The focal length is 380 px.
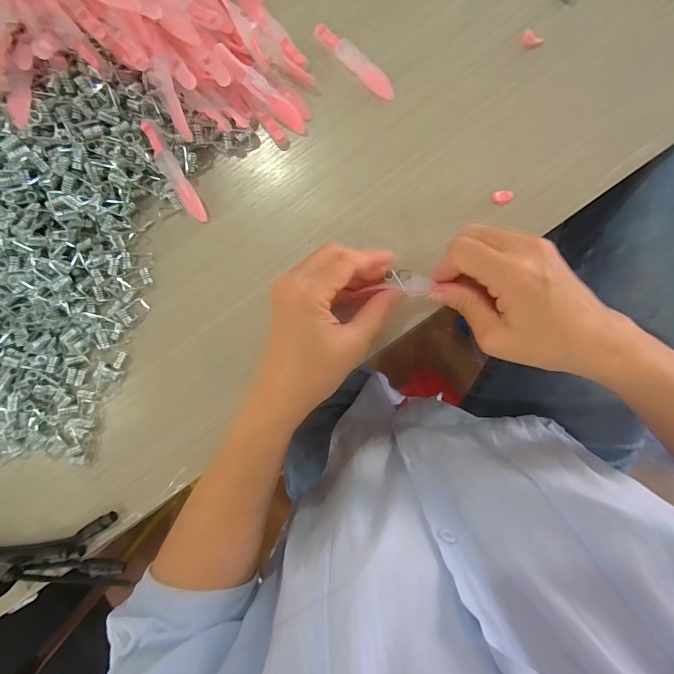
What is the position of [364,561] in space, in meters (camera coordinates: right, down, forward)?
(0.015, 0.124, 0.209)

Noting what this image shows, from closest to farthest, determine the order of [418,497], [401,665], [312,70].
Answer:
[401,665] < [418,497] < [312,70]

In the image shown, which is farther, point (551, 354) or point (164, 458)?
point (164, 458)

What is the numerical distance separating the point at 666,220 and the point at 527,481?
222 millimetres

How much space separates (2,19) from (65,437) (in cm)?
30.4

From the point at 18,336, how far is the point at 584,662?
407 mm

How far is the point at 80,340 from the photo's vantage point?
303 millimetres

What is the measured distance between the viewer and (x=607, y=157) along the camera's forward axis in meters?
0.282

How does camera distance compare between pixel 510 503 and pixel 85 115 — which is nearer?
pixel 510 503

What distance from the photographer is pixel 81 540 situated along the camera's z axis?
305mm

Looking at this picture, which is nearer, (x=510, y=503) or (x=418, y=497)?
(x=510, y=503)

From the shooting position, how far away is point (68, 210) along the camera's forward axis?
280 millimetres

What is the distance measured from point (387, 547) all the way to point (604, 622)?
0.104m

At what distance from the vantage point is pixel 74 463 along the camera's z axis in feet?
1.004

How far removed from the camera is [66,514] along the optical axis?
311 mm

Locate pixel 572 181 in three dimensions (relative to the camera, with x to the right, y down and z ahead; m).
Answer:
(0.177, -0.117, 0.282)

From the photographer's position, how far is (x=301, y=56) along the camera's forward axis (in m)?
0.292

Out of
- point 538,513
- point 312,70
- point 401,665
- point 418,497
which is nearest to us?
point 401,665

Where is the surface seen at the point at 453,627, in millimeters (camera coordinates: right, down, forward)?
(58, 146, 189)

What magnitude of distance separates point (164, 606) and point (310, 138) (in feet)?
1.152

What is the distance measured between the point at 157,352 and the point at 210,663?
0.215 meters

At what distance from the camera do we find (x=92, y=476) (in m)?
0.309

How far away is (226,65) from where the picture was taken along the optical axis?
0.272m
